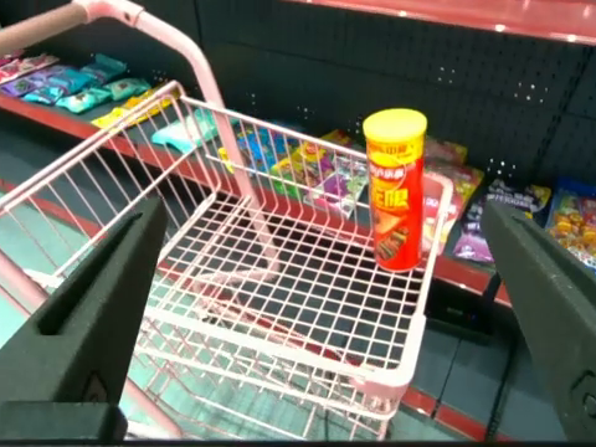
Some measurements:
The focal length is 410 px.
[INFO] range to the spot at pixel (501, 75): 0.754 m
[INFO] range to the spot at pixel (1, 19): 1.499 m
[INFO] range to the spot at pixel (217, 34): 1.006 m
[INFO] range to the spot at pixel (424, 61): 0.806 m
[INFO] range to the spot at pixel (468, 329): 0.987 m
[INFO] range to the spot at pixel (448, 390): 0.922 m
